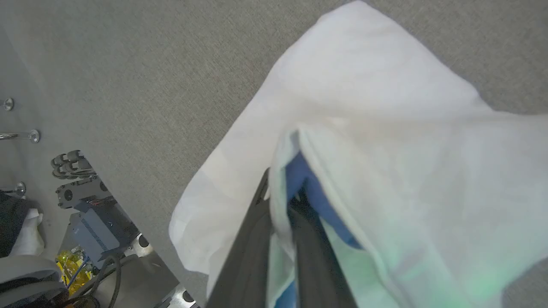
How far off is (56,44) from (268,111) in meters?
0.223

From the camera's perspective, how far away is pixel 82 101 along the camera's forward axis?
0.184m

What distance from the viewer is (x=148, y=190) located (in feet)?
0.549

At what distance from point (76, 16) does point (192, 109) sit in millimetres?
155

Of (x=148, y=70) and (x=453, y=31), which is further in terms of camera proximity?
(x=148, y=70)

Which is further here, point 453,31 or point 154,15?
point 154,15

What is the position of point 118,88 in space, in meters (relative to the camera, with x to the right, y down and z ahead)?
(-0.131, -0.055, 0.173)

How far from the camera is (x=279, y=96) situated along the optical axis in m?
0.144

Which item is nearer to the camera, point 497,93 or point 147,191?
point 497,93

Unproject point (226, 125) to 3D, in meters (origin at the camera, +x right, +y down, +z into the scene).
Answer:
(-0.035, -0.020, 0.152)

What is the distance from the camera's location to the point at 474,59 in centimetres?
12.8

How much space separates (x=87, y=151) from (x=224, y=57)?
15.1cm

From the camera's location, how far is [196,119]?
0.518 ft

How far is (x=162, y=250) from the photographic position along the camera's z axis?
0.175 metres

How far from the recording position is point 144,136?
169mm

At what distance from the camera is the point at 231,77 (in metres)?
0.151

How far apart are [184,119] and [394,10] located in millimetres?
164

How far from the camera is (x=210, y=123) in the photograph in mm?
155

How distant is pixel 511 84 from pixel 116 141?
28.8cm

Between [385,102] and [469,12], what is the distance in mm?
79

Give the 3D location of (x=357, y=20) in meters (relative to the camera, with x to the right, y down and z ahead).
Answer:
(0.053, -0.085, 0.133)
